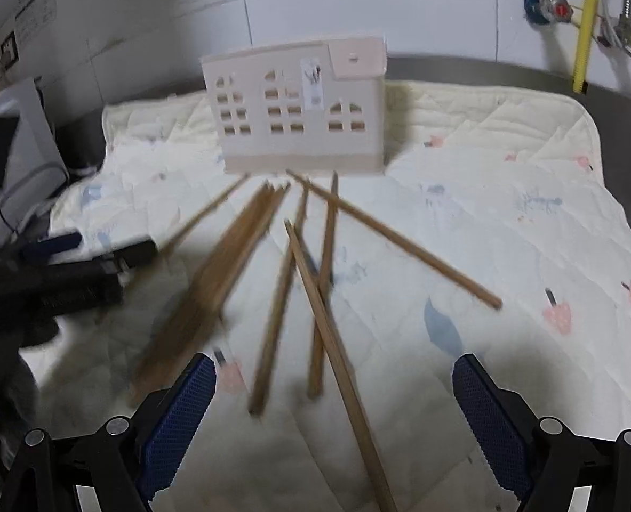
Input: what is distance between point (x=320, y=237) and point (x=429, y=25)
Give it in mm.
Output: roughly 314 millimetres
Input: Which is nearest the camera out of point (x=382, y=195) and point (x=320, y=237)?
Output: point (x=320, y=237)
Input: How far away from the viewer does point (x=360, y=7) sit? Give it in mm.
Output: roughly 325 millimetres
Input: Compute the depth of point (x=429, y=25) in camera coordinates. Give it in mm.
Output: roughly 321 millimetres
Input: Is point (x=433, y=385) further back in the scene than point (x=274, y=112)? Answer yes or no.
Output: no
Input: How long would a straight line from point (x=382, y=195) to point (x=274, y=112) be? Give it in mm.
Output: roughly 138 millimetres
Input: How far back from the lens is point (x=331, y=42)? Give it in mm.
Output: roughly 301 millimetres
